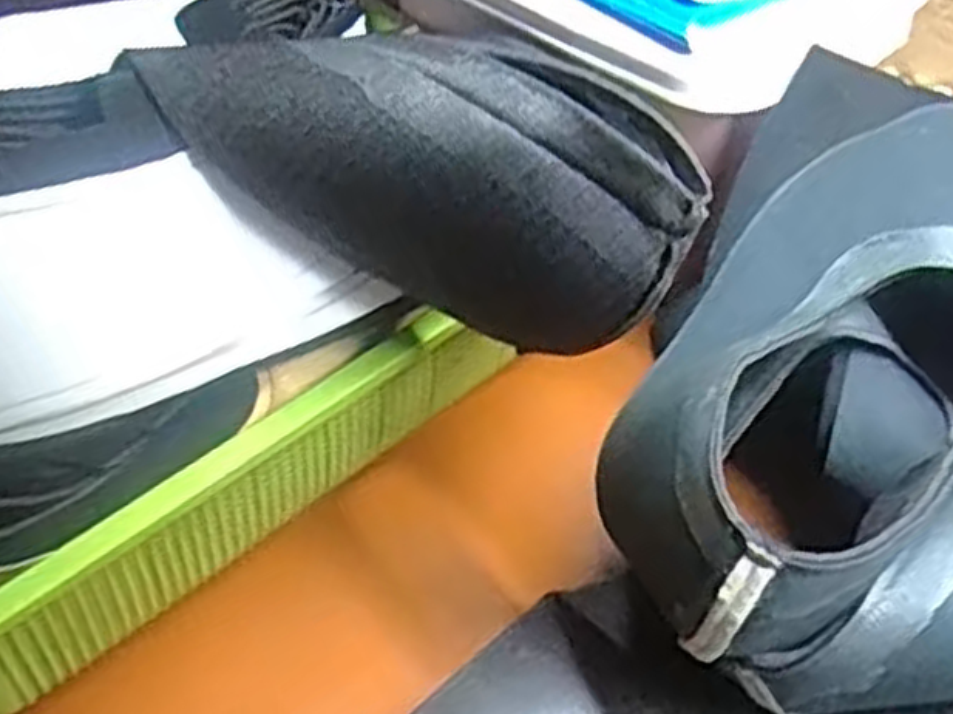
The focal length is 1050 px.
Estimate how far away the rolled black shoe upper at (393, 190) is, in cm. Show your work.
Opposite edges: (141, 53), (659, 308)
Physical size ≈ 20.8 cm
Size in pixels = sqrt((659 - 141)^2 + (308 - 53)^2) = 577 px
Distance = focal length * physical size / size in pixels = 1050 * 20.8 / 577 = 37.9 cm
